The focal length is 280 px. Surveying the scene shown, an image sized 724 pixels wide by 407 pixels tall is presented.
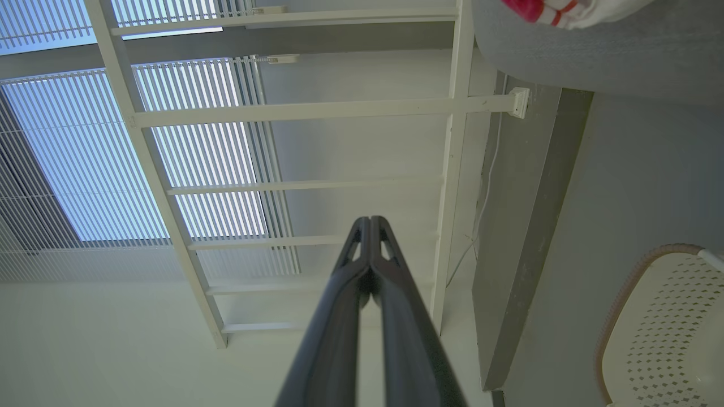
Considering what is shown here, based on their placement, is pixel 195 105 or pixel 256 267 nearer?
pixel 195 105

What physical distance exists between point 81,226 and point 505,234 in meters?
1.56

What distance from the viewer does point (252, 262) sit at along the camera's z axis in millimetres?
1037

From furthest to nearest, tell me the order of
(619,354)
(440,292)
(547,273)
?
(440,292) > (547,273) > (619,354)

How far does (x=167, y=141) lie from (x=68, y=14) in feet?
1.39

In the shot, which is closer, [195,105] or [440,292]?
[195,105]

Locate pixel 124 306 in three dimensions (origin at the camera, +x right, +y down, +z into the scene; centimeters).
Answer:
(-98.0, 42.4, 111.1)

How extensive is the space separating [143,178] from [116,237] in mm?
325

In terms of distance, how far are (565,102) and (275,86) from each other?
78.0cm

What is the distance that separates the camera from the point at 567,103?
0.55 m

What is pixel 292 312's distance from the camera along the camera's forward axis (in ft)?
3.50

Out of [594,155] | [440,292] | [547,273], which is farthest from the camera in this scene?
[440,292]

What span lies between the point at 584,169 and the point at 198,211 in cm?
111.4

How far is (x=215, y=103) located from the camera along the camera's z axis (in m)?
0.82

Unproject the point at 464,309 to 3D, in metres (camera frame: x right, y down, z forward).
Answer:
(0.406, 0.421, 1.096)

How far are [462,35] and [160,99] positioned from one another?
33.48 inches

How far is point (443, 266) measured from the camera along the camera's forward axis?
3.005ft

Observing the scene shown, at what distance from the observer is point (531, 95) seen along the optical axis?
63.4 cm

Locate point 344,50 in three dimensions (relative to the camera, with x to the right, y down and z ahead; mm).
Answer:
(-48, -439, 785)

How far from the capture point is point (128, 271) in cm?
117.0

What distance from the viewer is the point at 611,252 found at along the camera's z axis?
53.0 centimetres

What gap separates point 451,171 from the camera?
0.76 metres

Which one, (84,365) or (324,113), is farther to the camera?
(84,365)
